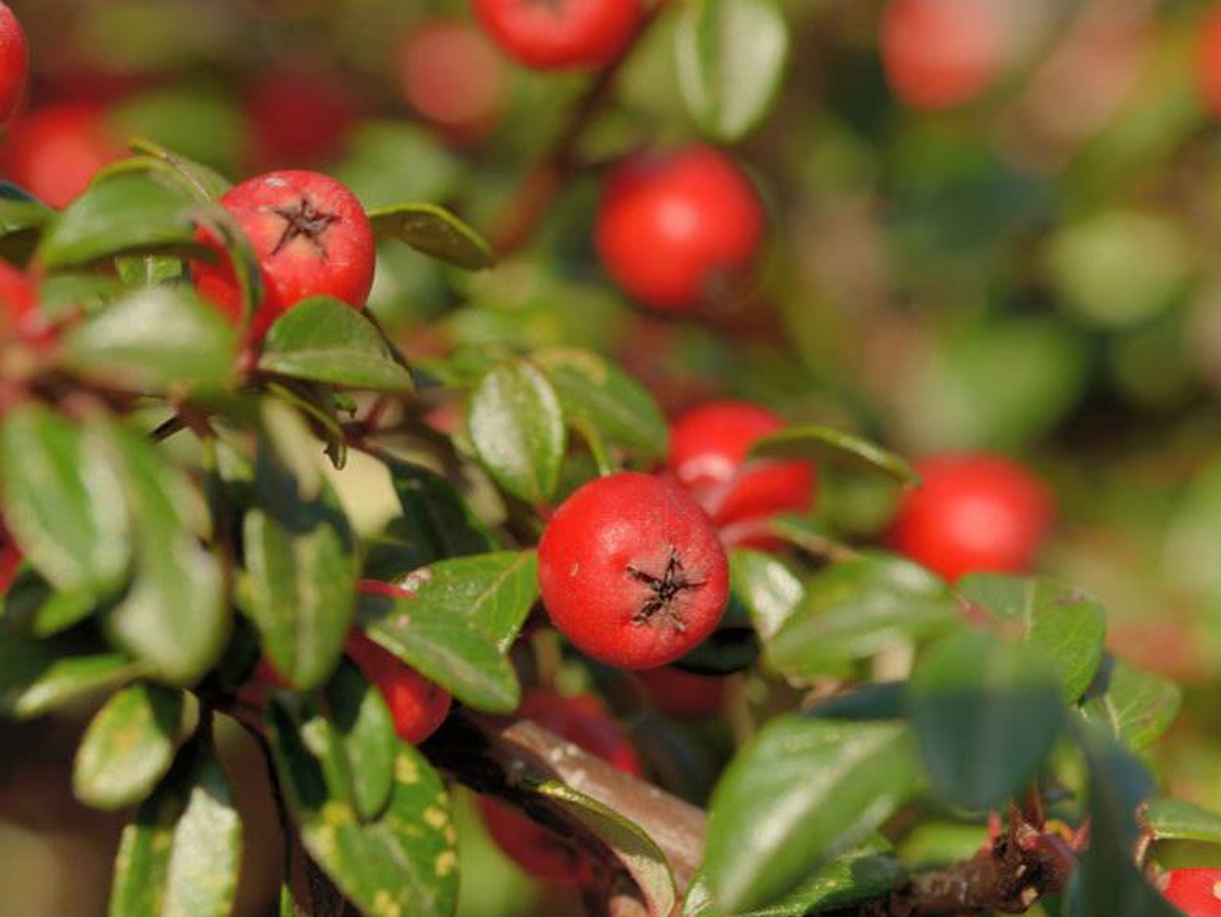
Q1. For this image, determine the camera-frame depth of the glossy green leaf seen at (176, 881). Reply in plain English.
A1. The camera sees the glossy green leaf seen at (176, 881) at a depth of 9.0cm.

